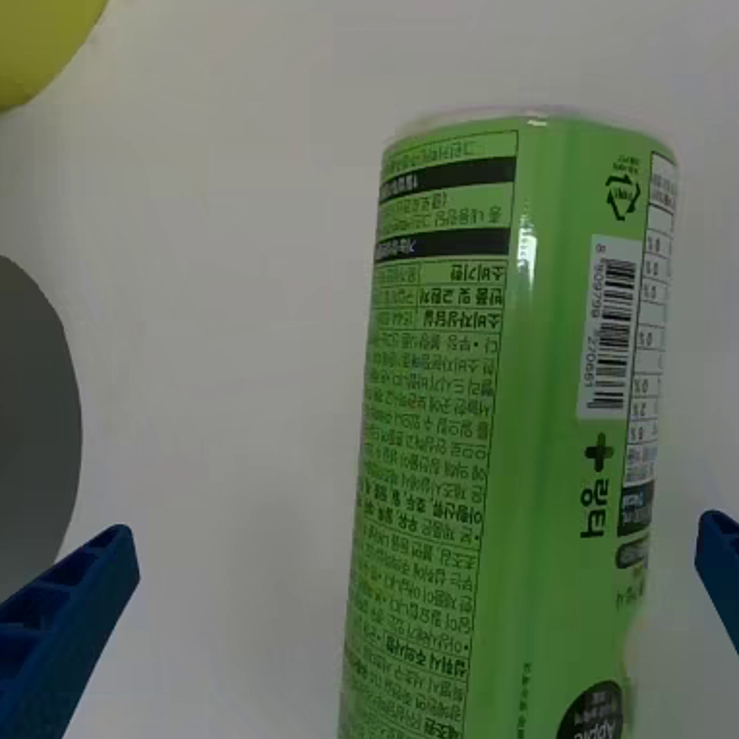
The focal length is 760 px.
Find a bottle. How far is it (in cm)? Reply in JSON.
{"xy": [502, 515], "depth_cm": 13.6}
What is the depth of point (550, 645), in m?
0.137
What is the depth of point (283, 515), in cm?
23.5
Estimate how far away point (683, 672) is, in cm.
18.0
